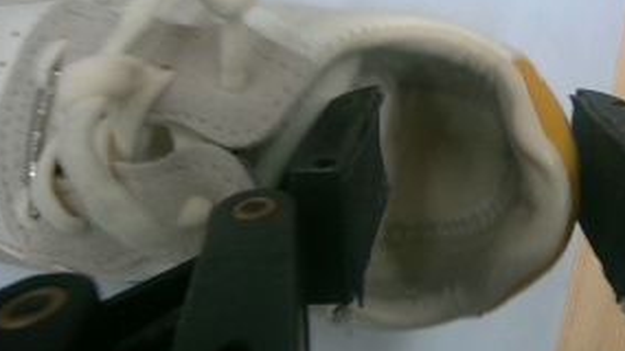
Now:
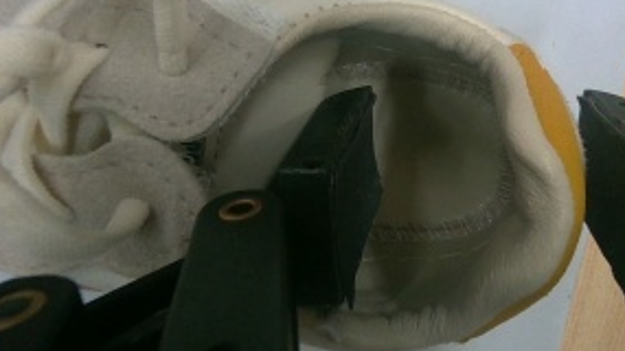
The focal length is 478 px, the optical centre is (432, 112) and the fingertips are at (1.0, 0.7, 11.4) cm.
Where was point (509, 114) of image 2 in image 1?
[513, 118]
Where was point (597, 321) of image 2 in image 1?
[591, 312]
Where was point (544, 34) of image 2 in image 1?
[537, 44]
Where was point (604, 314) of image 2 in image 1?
[597, 303]
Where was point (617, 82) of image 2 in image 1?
[603, 87]
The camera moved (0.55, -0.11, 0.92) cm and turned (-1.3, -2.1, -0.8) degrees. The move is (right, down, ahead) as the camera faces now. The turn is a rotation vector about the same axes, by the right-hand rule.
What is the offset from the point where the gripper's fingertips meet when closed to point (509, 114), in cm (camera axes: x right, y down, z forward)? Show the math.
Same point in image 1: (513, 118)
Lens distortion: small
With the camera's turn undone = (513, 118) rotated by (1.3, 2.1, 0.8) degrees = (531, 108)
Parallax in x = 531 - 509 = 22 px
Pixels from centre = 531 - 432 = 99 px
Depth = (focal length * move right - pixels from centre * move ahead) / parallax = (478 * 0.55 - 99 * 0.92) / 22 = (262.9 - 91.08) / 22 = 171.82 / 22 = 7.8 cm
Right of the camera = (x - centre x) * depth / focal length = (509 - 432) * 7.8 / 478 = 1.3 cm
Down from the camera = (y - centre y) * depth / focal length = (114 - 112) * 7.8 / 478 = 0.0 cm
From the fingertips = (right, down, depth) - fingertips = (1.3, 0.0, 7.8) - (1.0, 0.7, 11.4) = (0.3, -0.7, -3.6) cm
Between the fingers? maybe
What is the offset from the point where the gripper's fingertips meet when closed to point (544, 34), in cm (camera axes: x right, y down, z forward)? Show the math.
Same point in image 1: (537, 44)
Lens distortion: small, but the parallax is too slight for a reliable depth
Depth by eye: about 13.8 cm
Right of the camera = (x - centre x) * depth / focal length = (544 - 432) * 13.8 / 478 = 3.2 cm
Down from the camera = (y - centre y) * depth / focal length = (34 - 112) * 13.8 / 478 = -2.3 cm
From the fingertips = (right, down, depth) - fingertips = (3.2, -2.3, 13.8) - (1.0, 0.7, 11.4) = (2.2, -3.0, 2.4) cm
Between the fingers? no
